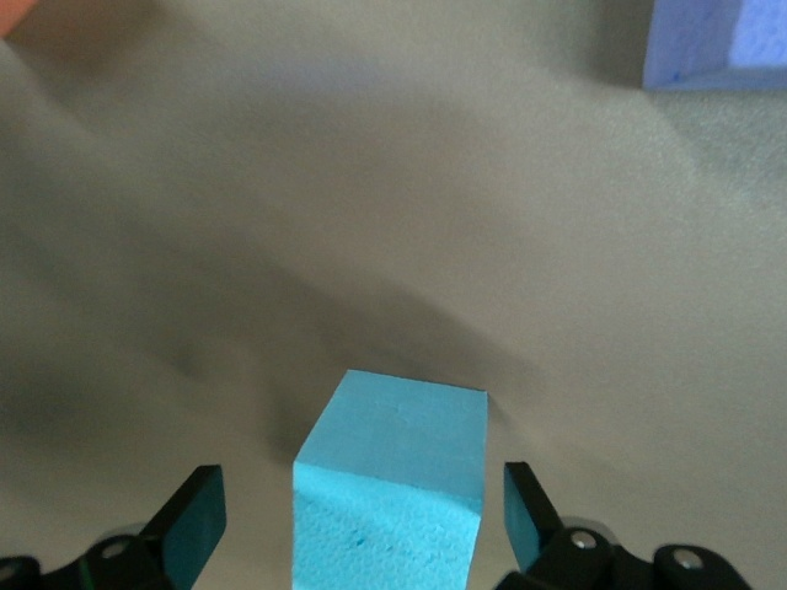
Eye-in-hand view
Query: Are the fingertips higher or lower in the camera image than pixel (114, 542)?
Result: higher
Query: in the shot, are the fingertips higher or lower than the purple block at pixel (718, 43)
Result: lower
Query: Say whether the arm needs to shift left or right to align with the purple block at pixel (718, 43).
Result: right
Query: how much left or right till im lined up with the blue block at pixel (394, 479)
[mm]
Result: 10 mm to the right
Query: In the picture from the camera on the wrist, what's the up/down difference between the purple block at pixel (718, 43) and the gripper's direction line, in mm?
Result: 118 mm up
